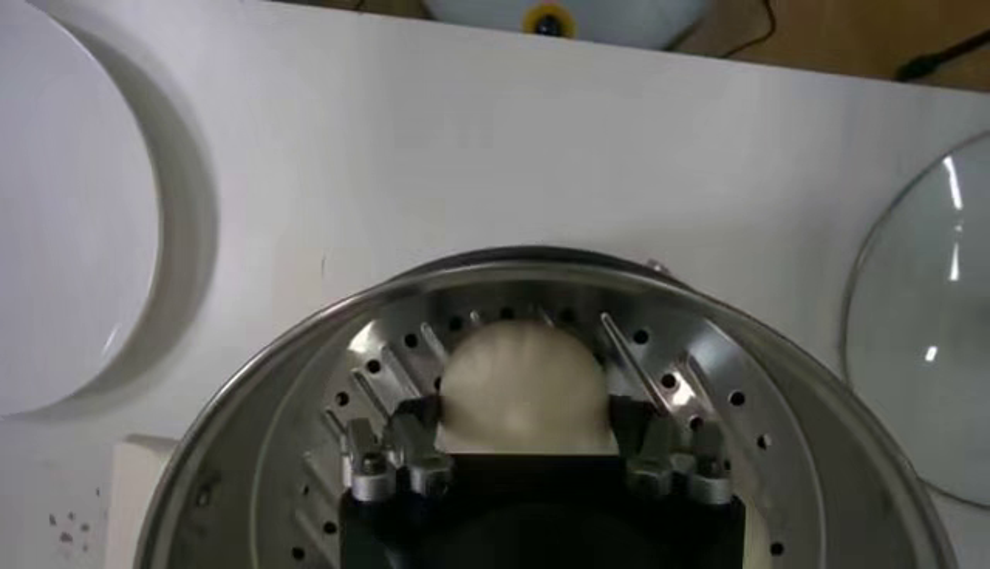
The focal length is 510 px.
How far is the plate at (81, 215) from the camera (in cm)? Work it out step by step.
Real size ~ 25.0 cm
Opposite edges: (80, 45), (80, 387)
Size in the image = 387 - 45 = 342 px
Distance from the camera = focal length * real size / size in the image = 510 * 25.0 / 342 = 37.3 cm
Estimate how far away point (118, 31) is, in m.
0.384
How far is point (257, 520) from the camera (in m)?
0.247
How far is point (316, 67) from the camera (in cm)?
38.0
